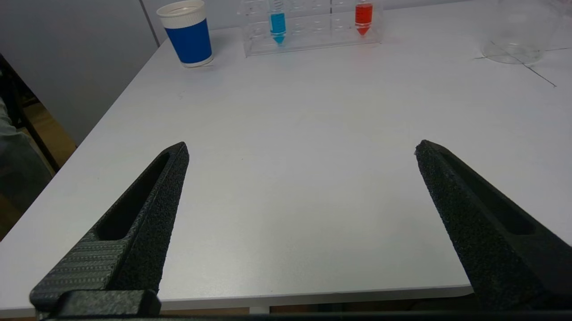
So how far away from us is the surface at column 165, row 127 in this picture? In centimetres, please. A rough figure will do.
38 centimetres
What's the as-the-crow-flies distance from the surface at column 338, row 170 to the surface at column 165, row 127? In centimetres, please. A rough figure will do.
23 centimetres
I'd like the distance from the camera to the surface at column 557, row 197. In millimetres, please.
234 millimetres
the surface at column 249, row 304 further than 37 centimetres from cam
no
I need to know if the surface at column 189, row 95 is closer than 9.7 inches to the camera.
no
